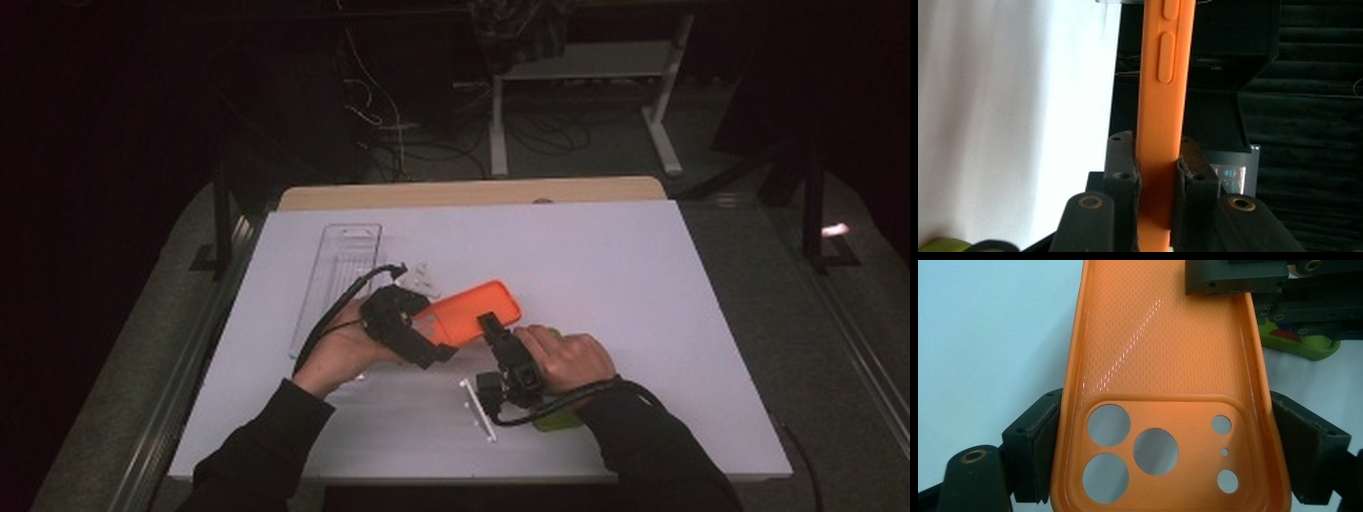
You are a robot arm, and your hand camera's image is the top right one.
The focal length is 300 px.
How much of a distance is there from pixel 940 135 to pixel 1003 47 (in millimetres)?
65

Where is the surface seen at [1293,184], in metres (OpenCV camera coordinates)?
(1.103, 0.427, 2.213)

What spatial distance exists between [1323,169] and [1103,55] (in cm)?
230.3

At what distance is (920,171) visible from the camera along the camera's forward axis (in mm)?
109

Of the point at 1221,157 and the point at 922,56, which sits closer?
the point at 922,56

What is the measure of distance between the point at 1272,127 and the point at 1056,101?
2235 mm

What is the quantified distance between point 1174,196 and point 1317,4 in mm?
2729

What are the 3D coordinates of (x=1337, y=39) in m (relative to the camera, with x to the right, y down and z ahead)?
(1.427, -0.621, 2.261)

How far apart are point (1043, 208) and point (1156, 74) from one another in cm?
18.9

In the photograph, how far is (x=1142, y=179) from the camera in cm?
8.5

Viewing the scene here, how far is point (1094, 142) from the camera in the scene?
0.37 metres

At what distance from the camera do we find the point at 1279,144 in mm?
2219

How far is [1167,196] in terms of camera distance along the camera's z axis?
0.286ft

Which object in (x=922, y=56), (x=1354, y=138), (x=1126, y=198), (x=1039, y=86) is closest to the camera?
(x=1126, y=198)

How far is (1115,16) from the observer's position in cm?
44.8

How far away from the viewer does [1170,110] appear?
0.08 meters

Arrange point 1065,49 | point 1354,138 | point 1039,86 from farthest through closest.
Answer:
point 1354,138, point 1065,49, point 1039,86

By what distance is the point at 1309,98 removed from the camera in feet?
7.30

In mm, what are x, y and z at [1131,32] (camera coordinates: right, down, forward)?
(-48, -443, 1409)

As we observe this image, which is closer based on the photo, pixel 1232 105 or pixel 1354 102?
pixel 1232 105

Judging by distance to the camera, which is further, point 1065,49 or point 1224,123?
point 1224,123

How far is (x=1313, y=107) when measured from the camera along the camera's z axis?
2218mm
